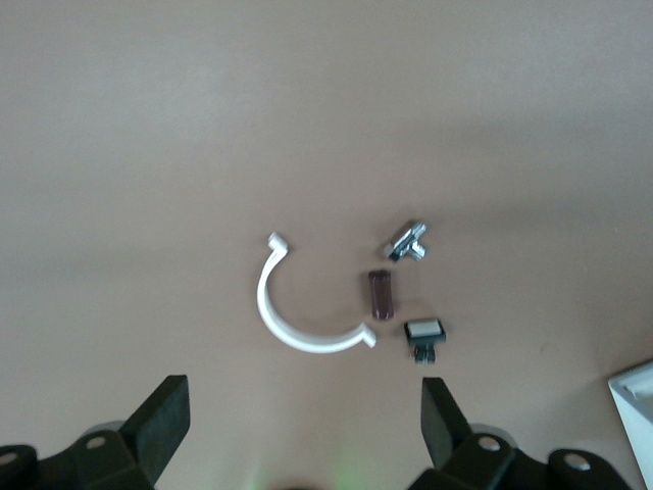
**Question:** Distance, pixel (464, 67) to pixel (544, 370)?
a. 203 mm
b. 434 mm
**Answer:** b

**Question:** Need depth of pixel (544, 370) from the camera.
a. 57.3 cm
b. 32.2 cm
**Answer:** a

